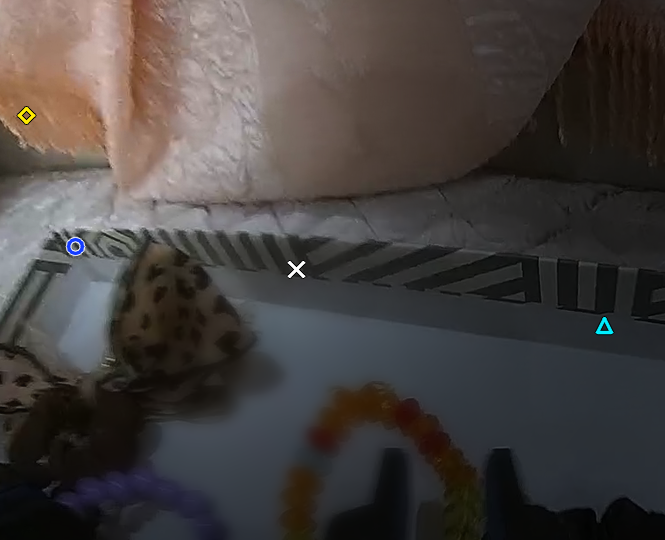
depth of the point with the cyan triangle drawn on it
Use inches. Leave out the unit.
5.4

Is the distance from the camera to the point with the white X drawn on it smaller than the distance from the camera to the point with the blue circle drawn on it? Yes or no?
Yes.

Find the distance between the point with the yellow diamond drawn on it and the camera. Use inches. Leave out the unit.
10.7

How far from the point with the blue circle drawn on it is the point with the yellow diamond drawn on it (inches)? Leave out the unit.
3.9

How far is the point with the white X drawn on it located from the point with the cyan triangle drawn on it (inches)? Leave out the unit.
3.8

